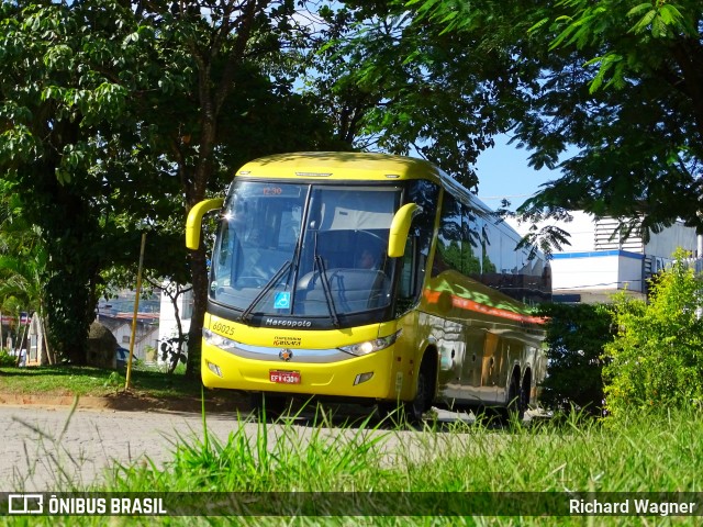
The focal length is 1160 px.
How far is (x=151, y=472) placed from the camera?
6664 millimetres

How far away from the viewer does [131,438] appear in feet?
40.6

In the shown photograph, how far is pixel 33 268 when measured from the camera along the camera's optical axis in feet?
107

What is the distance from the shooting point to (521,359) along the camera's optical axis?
22.7 metres

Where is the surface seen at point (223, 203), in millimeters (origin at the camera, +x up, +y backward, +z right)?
(829, -16125, -1772)

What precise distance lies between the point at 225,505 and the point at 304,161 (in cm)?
1071

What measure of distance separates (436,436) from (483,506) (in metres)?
2.02

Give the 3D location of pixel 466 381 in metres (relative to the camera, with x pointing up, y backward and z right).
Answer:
(-1.86, -18.39, 1.81)

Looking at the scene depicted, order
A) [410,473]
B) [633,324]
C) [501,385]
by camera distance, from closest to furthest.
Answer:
[410,473], [633,324], [501,385]

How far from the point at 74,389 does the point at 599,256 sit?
120 ft

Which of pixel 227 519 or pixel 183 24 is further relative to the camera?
pixel 183 24

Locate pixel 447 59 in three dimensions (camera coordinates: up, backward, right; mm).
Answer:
(2906, -16609, 1371)

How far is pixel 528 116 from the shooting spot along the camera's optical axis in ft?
56.7

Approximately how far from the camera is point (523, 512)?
5496mm

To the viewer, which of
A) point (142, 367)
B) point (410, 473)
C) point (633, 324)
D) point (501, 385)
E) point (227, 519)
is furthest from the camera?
point (142, 367)

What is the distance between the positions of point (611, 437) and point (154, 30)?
1251 centimetres

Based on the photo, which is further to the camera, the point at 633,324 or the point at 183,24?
the point at 183,24

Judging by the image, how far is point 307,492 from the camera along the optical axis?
604 cm

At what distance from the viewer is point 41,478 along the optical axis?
8.56 m

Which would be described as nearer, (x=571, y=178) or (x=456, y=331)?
(x=571, y=178)

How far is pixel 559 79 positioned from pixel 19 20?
349 inches

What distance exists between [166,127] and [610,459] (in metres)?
14.6

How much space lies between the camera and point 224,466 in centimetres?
696
